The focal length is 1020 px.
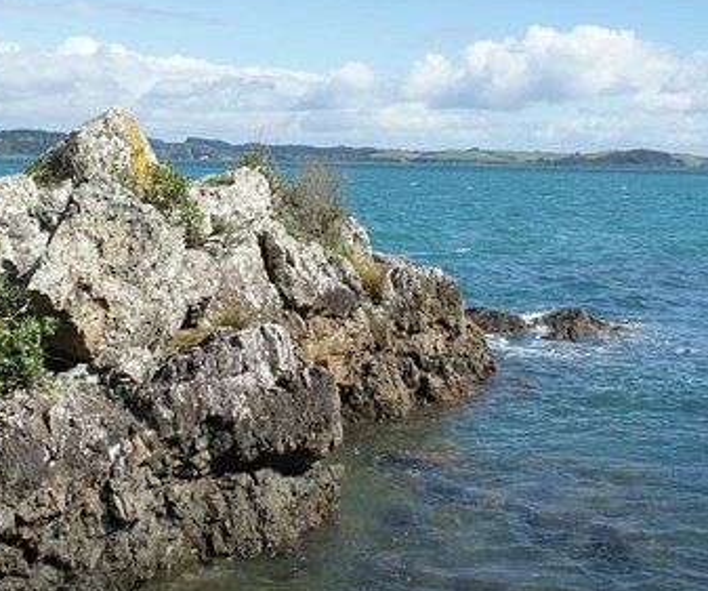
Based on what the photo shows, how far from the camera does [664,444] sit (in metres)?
28.3

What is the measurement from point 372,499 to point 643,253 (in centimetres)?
5805

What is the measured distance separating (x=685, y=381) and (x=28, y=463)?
83.8 ft

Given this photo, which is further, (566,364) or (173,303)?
(566,364)

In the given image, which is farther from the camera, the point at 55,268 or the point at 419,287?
the point at 419,287

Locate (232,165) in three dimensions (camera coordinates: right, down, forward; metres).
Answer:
(-4.51, -4.81, 37.20)

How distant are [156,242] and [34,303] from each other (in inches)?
131

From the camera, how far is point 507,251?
74.3 m

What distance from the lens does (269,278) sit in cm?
2637

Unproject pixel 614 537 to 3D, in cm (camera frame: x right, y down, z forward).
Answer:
(519, 482, 2132)

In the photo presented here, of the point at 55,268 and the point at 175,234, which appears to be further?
the point at 175,234

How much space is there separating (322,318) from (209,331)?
6.00m

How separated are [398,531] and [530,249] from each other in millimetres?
57432

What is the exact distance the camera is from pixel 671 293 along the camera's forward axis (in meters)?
56.4

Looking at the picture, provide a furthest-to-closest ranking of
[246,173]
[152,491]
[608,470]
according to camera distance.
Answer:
[246,173]
[608,470]
[152,491]

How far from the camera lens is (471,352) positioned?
1352 inches

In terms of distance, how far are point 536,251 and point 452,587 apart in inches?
2301

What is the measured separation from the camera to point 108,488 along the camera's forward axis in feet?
55.9

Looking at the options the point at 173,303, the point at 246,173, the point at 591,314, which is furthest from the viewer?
the point at 591,314

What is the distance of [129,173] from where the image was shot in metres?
25.1

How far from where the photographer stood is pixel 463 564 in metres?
19.7

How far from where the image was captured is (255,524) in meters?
19.4

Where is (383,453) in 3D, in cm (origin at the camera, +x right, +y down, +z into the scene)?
(72, 398, 2626)
